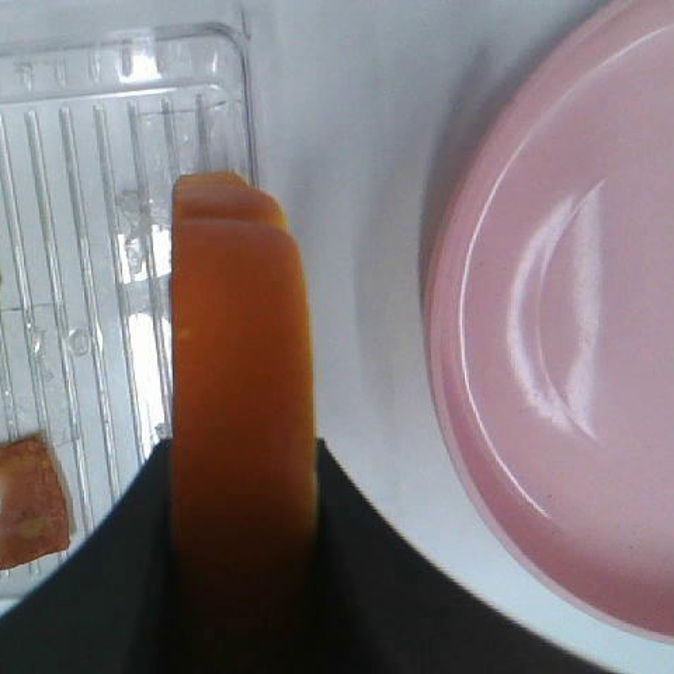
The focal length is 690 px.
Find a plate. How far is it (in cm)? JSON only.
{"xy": [556, 309], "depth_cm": 22.7}
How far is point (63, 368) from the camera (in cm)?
24.1
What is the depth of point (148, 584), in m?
0.075
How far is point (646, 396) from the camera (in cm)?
23.2
